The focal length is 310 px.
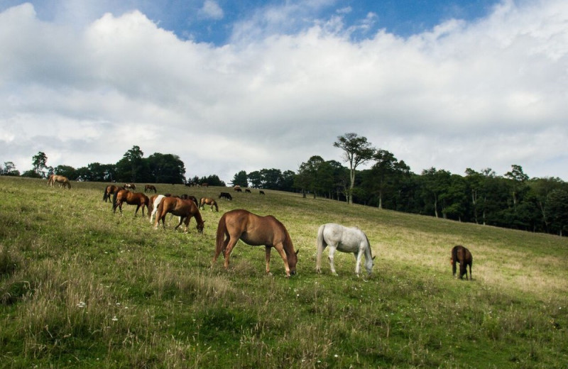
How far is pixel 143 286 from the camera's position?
21.9 feet

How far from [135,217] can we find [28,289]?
1378 cm

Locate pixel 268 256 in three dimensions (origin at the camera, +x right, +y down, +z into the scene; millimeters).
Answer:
(-555, 2504, 10812)

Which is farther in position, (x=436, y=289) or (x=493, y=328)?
(x=436, y=289)

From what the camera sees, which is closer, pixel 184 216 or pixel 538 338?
pixel 538 338

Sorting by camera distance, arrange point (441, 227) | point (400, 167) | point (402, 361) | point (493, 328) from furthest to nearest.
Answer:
point (400, 167)
point (441, 227)
point (493, 328)
point (402, 361)

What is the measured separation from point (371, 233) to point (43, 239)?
27039 millimetres

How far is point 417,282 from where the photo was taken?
41.3ft

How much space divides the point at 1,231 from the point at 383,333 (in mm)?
11504

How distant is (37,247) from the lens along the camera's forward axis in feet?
28.0

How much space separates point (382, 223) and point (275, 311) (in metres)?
39.0

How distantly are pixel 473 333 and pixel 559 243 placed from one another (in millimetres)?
47146

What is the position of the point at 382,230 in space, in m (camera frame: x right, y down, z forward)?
(11.10, 5.17, 35.12)

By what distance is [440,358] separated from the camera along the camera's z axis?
534 cm

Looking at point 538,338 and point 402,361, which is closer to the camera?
point 402,361

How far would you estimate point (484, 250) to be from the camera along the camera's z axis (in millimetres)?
28469

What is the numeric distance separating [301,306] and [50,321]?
4690 millimetres

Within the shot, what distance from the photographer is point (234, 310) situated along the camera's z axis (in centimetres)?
589

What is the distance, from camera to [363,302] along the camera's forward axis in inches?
339

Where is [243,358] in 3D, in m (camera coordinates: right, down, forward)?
(-0.56, 2.42, 4.33)

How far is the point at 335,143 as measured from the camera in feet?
228

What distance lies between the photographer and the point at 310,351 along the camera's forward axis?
4.59 meters

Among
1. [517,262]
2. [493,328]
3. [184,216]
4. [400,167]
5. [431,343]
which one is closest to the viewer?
[431,343]
